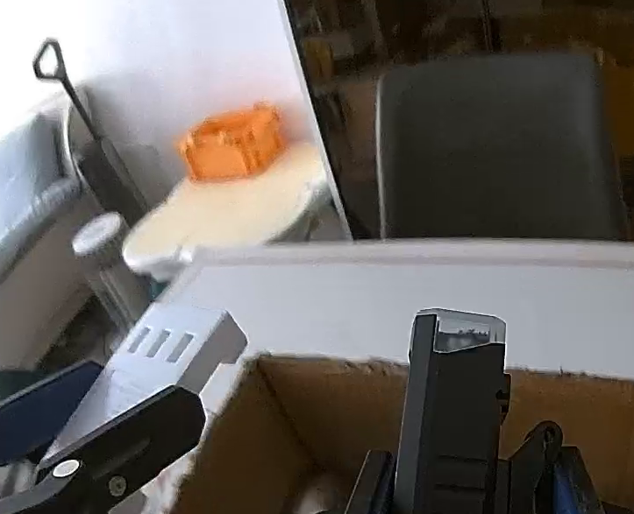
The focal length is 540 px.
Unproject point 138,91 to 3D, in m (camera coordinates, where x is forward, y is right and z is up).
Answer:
(1.875, -0.686, 0.611)

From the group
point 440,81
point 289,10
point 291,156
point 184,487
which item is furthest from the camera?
point 291,156

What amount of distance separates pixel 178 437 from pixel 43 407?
5.9 cm

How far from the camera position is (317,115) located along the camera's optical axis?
1.237 metres

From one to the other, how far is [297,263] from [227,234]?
2.357ft

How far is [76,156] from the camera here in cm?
183.6

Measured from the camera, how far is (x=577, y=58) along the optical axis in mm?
731

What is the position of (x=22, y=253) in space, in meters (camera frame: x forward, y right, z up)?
(1.766, -1.090, 0.049)

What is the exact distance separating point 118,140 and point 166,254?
92.5cm

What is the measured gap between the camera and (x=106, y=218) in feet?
5.437

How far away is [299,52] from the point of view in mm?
1151

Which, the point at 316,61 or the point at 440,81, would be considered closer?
the point at 440,81

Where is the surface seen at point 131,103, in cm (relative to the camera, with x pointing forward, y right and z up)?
(192.5, -73.1, 58.2)

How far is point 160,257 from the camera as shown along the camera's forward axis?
4.574ft

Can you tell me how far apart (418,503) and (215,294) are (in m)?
0.598

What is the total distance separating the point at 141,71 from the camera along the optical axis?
1818mm

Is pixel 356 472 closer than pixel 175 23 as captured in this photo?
Yes

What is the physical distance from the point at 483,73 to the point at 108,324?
1824 millimetres

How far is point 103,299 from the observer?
1.718 metres

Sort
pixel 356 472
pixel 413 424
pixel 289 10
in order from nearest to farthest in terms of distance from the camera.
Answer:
pixel 413 424, pixel 356 472, pixel 289 10

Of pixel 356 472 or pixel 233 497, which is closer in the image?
pixel 233 497

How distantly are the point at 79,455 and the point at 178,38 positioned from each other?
1793mm

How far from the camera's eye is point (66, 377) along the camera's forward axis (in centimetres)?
16.9
